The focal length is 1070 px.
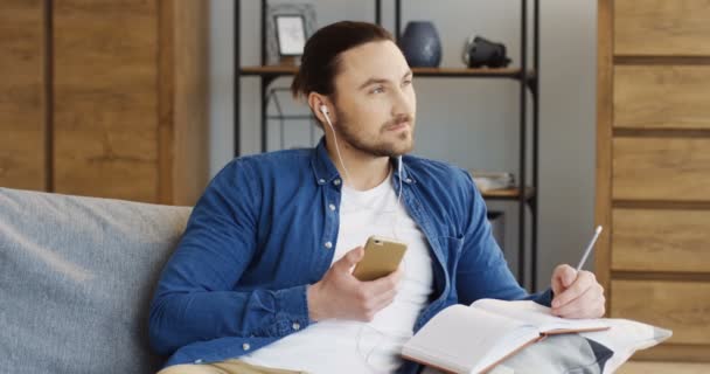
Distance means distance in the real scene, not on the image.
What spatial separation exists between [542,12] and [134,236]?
2819 mm

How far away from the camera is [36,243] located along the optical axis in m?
1.72

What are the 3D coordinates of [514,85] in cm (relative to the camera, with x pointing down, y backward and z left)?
(-41, -434, -65)

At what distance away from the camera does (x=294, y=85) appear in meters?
2.08

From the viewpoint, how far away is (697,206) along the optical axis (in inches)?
146

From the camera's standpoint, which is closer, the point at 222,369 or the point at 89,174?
the point at 222,369

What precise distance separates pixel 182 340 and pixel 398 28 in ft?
8.63

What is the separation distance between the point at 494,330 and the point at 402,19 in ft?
9.59

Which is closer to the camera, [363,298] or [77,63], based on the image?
[363,298]

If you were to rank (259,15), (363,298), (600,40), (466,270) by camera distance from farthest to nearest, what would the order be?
(259,15)
(600,40)
(466,270)
(363,298)

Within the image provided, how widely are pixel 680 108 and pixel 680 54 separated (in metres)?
0.18

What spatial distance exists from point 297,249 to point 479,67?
2357 mm

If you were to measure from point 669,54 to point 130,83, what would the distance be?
1958mm

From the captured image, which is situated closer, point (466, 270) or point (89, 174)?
point (466, 270)

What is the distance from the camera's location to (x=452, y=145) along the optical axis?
4.39m

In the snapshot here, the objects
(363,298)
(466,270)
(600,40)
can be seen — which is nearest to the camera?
(363,298)

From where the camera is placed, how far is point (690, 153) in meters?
3.70

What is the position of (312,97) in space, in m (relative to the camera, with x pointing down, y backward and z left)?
(-0.17, -2.00, 0.08)

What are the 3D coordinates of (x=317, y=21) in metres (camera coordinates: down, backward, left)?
(-0.68, -4.40, 0.16)

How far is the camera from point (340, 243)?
72.0 inches

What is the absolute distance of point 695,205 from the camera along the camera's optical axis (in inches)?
146

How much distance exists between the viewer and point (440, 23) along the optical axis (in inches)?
171

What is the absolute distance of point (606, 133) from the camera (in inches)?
147
